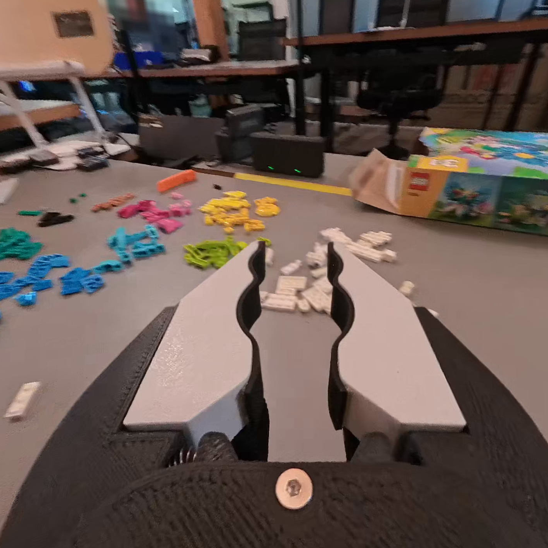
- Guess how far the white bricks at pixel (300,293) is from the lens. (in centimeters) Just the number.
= 27.6
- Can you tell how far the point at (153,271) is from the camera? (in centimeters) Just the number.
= 32.7
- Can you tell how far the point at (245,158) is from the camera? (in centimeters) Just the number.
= 60.8
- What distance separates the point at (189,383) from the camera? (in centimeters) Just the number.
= 7.4
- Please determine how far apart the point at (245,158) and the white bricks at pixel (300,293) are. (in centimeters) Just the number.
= 41.6
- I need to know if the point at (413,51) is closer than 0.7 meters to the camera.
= No.
